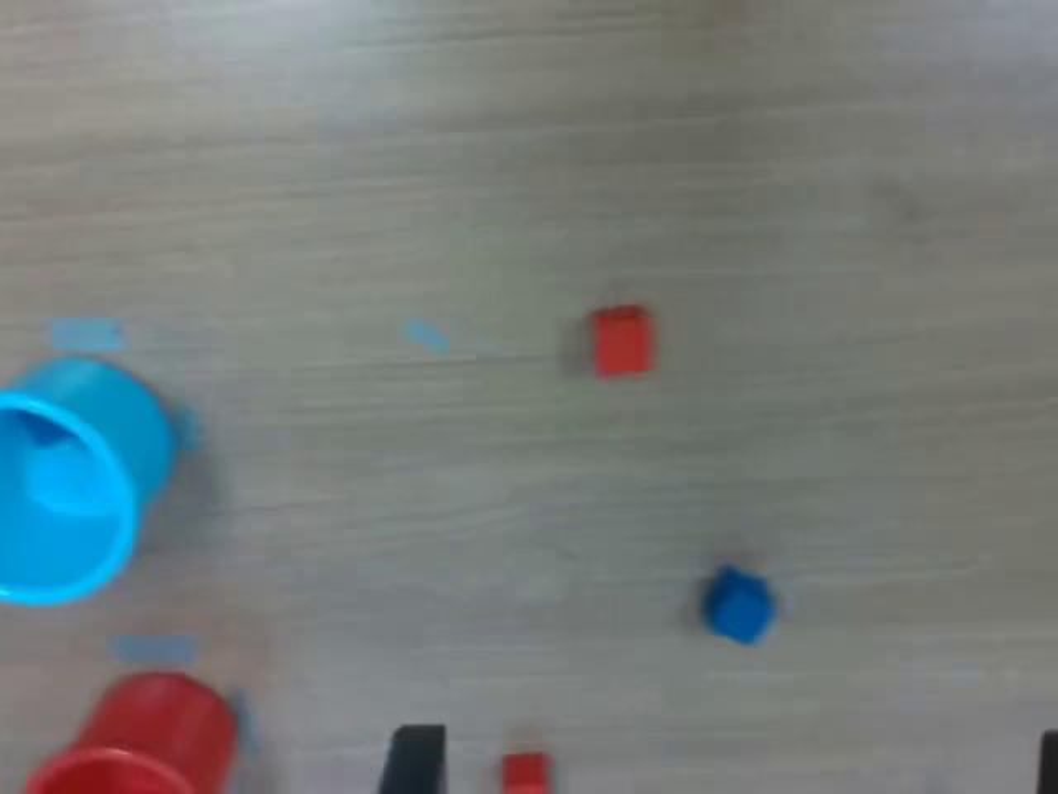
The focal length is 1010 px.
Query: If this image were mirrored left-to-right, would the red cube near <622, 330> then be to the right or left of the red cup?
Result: left
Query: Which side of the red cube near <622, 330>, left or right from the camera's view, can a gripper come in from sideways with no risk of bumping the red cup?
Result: right
